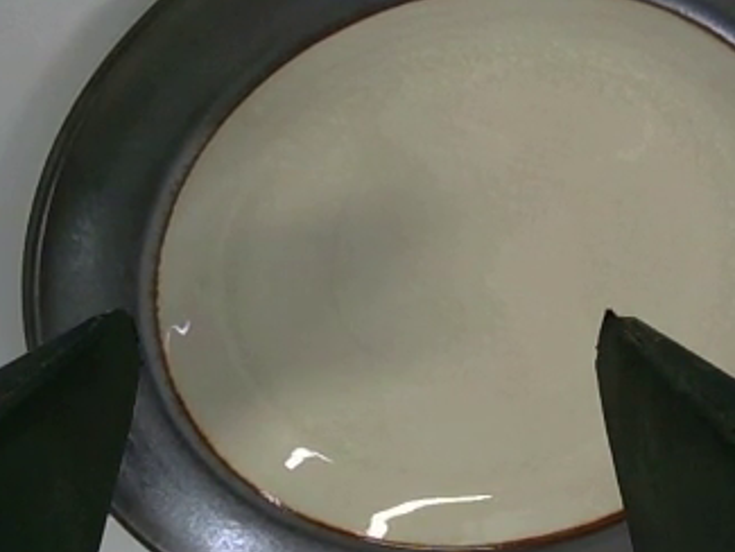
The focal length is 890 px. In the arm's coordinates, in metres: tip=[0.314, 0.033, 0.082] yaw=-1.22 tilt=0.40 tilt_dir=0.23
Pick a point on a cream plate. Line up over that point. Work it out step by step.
Cream plate: pixel (408, 229)
Going straight down, the gripper lands at: (359, 173)
Error right in the picture ~ 0.011 m
Error up in the picture ~ -0.016 m
Picture right, in the arm's axes = (cos(yaw), sin(yaw)) = (cos(-1.22), sin(-1.22)) = (0.344, -0.939)
Picture up, in the arm's axes = (-sin(yaw), cos(yaw)) = (0.939, 0.344)
Move = error right * picture right + error up * picture up = 0.011 * (0.344, -0.939) + (-0.016) * (0.939, 0.344) = (-0.011, -0.016) m
New position = tip + move = (0.314, 0.033) + (-0.011, -0.016) = (0.303, 0.017) m
Distance to move = sqrt((-0.011)**2 + (-0.016)**2) = 0.019 m
Lined up before moving (within 0.02 m)? 0.019 < 0.02, so yes
